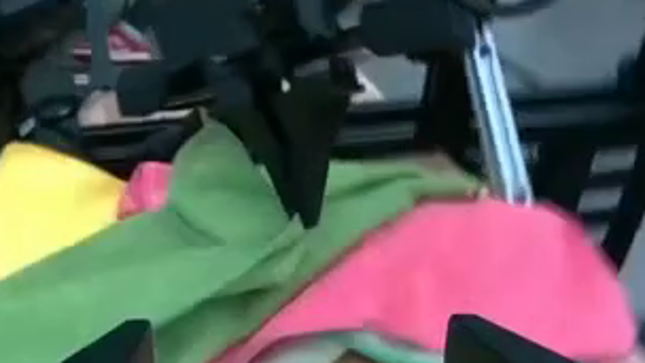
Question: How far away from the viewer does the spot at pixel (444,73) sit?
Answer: about 57.7 centimeters

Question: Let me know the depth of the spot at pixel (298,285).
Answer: about 36.8 centimeters

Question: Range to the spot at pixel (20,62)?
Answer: about 45.4 centimeters

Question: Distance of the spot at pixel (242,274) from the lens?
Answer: about 35.5 centimeters

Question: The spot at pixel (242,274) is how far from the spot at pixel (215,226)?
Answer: about 3.6 centimeters

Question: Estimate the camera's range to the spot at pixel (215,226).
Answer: about 37.6 centimeters

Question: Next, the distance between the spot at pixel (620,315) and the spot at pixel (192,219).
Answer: about 25.2 centimeters

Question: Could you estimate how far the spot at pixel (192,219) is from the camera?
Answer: about 37.8 centimeters

